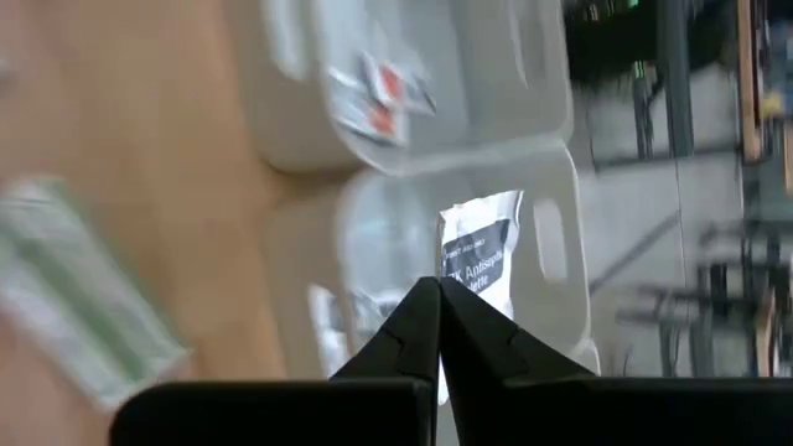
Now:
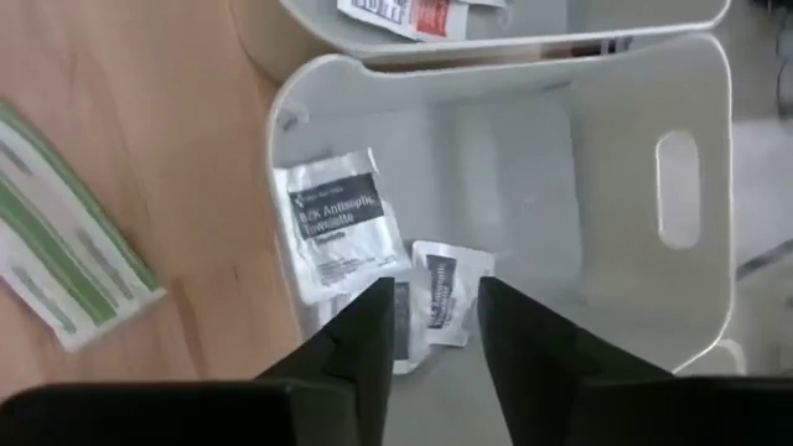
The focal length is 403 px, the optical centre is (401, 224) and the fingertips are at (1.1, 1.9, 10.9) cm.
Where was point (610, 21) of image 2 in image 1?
[497, 125]
